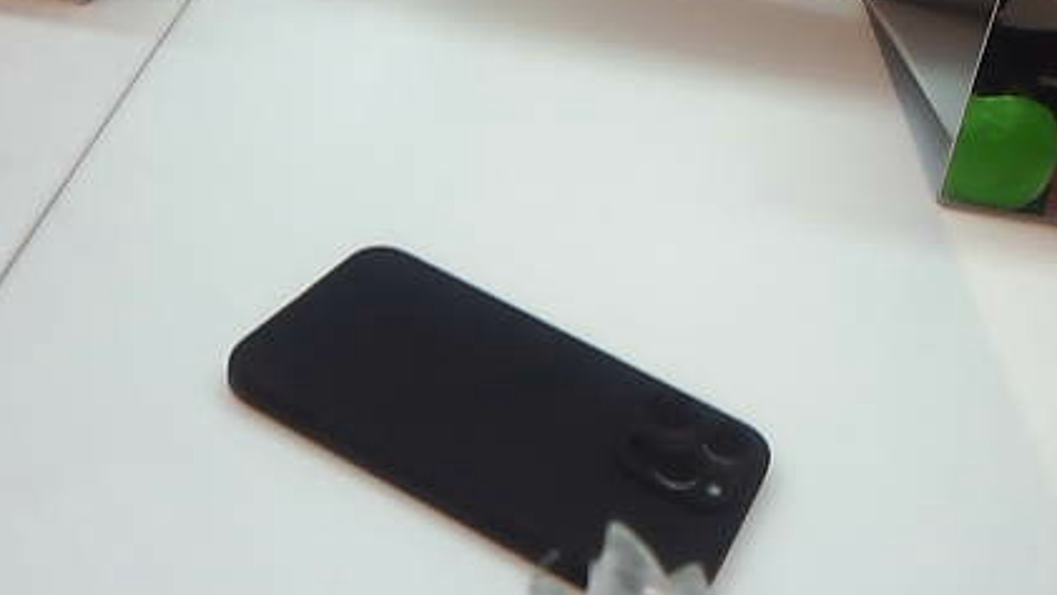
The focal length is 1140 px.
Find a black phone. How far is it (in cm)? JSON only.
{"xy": [483, 410], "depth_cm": 35.6}
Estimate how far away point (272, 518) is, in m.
0.319
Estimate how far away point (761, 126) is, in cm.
55.5
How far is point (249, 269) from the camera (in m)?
0.395
